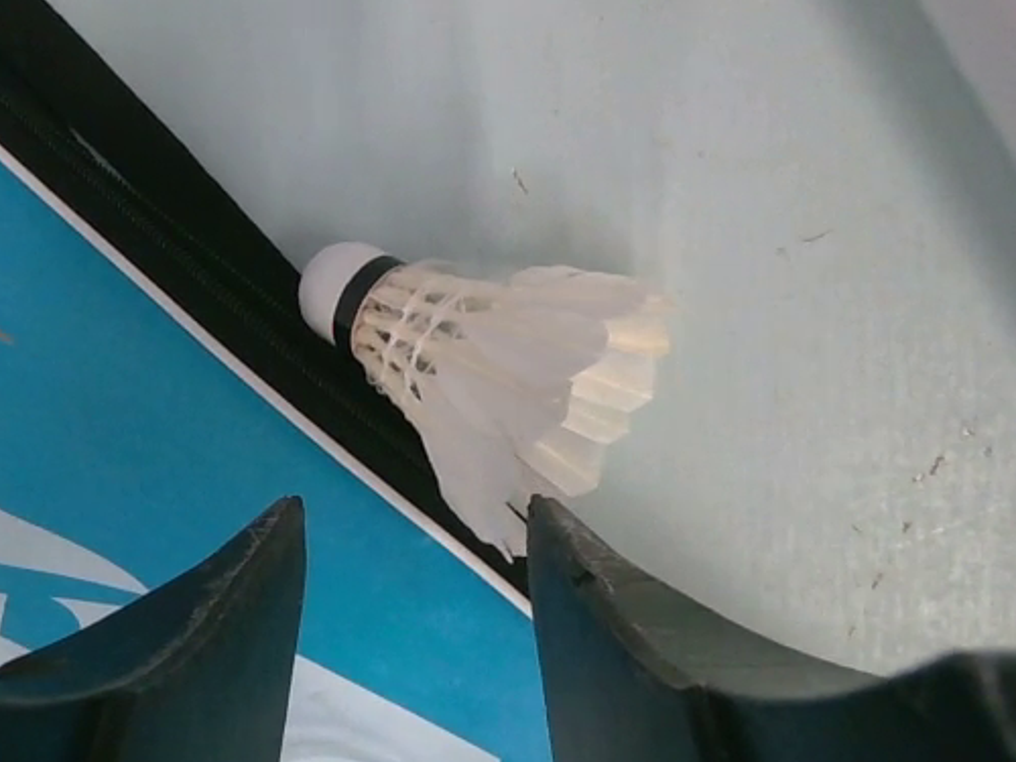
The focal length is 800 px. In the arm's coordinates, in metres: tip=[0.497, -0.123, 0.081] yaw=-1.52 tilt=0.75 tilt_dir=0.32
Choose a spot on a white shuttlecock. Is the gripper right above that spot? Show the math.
White shuttlecock: at (519, 376)
Where the gripper would land: (443, 486)
Error right in the picture ≈ 0.015 m
Error up in the picture ≈ 0.024 m
Picture right, in the arm's axes = (cos(yaw), sin(yaw)) = (cos(-1.52), sin(-1.52)) = (0.051, -0.999)
Picture up, in the arm's axes = (-sin(yaw), cos(yaw)) = (0.999, 0.051)
Move = error right · picture right + error up · picture up = 0.015 · (0.051, -0.999) + 0.024 · (0.999, 0.051) = (0.025, -0.014) m
Goal = tip + move = (0.497, -0.123) + (0.025, -0.014) = (0.522, -0.137) m
Distance to move = √(0.025² + (-0.014)²) = 0.029 m
Lined up (within 0.02 m)? 0.029 ≥ 0.02, so no
